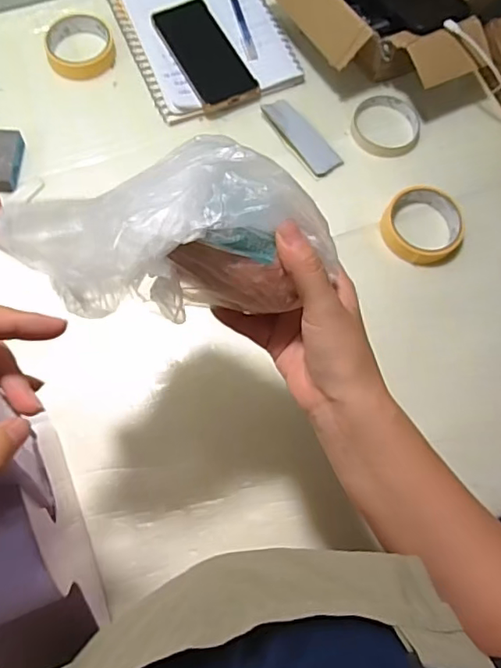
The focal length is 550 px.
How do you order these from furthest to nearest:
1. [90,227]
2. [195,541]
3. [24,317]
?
[195,541]
[90,227]
[24,317]

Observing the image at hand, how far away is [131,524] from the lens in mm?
527

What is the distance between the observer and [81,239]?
0.259m

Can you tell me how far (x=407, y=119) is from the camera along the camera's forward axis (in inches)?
26.98

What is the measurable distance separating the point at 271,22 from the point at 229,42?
2.64 inches

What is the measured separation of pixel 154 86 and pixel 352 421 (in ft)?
1.724

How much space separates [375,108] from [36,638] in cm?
65.4

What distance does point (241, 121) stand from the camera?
66.8cm

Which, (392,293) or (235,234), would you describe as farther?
(392,293)

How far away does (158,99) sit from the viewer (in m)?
0.662

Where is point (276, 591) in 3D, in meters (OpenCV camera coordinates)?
(0.012, 0.123, 0.266)

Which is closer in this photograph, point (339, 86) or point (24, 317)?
point (24, 317)

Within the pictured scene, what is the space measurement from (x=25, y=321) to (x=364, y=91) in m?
0.606

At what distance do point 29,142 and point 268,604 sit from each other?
593 millimetres

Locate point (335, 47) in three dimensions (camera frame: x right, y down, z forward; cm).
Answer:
(9.9, -33.8, 64.8)

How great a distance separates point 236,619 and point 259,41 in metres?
0.669

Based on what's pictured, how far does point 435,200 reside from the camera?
0.646 metres

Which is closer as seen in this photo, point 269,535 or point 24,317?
point 24,317

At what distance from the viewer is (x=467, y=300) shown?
0.638m

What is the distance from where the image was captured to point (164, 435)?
1.813ft

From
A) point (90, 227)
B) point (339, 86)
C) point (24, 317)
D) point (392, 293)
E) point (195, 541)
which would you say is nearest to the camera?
point (24, 317)

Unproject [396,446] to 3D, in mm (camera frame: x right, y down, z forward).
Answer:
(85, 66, 331)

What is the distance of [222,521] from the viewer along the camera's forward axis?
20.69 inches
